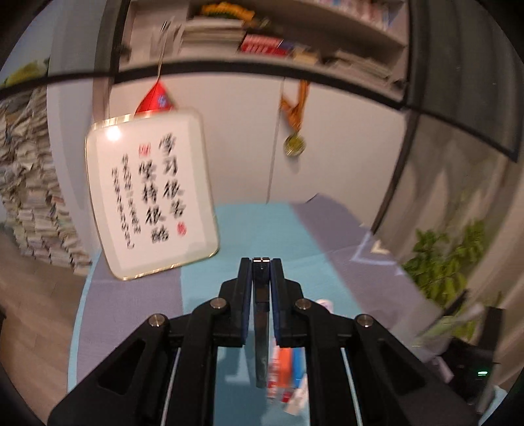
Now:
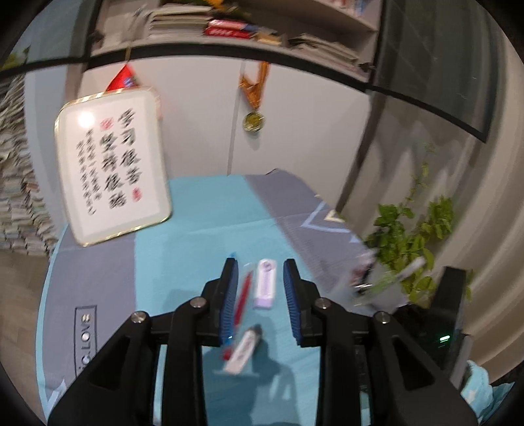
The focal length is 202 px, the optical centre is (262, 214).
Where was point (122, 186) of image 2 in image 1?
[165, 219]
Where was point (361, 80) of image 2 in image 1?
[395, 99]
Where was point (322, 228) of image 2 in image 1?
[370, 262]
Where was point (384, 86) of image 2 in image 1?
[418, 103]
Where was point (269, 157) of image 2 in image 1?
[309, 181]
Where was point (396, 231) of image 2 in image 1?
[434, 257]
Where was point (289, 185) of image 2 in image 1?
[334, 214]
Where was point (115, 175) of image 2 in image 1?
[157, 208]
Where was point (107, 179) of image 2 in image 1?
[147, 212]
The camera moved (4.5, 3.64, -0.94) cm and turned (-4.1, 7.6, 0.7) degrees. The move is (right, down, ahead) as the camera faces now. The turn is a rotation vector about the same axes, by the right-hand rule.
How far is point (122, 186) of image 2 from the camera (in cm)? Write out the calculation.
In image 1: (165, 219)
Lens distortion: too large to triangulate
Depth by eye ≈ 26.5 cm
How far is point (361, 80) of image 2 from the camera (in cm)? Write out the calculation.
In image 1: (395, 99)
Lens distortion: too large to triangulate
Depth by eye ≈ 60.2 cm
